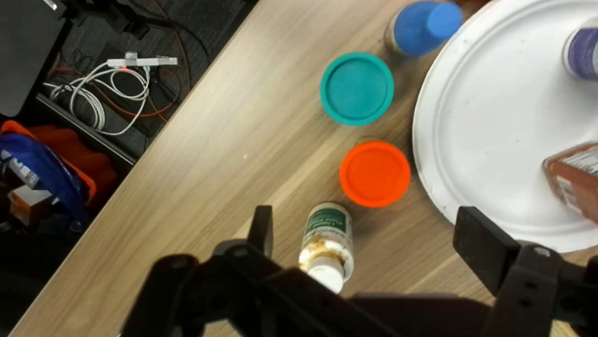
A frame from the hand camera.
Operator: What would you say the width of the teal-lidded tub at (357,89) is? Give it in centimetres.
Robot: 5 cm
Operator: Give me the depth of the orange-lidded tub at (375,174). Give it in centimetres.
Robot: 26 cm
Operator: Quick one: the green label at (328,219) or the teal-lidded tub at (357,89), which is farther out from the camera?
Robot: The green label
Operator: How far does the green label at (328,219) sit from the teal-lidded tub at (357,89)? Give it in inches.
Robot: 4 in
